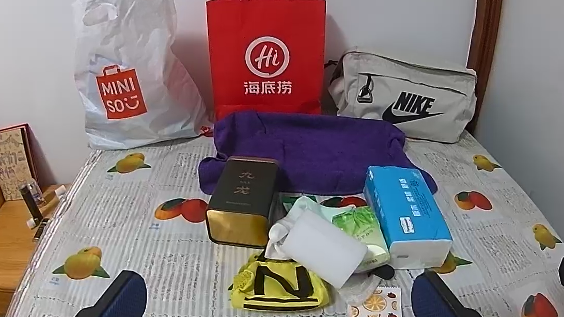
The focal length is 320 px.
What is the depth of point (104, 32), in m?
0.428
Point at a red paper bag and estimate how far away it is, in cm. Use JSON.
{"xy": [267, 57], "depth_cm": 58.4}
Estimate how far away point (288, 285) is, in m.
0.336
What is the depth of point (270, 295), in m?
0.324
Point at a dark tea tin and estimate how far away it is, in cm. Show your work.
Location: (241, 207)
Opposite edges: (210, 197), (274, 206)
Apparent span = sqrt((274 - 210)^2 + (206 - 197)^2) = 65 px
Real span ≈ 8.3 cm
Distance = focal length * real span / apparent span = 320 * 8.3 / 65 = 40.9 cm
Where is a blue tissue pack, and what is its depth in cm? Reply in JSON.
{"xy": [407, 215], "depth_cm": 38.0}
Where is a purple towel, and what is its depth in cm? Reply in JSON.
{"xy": [311, 155], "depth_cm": 58.6}
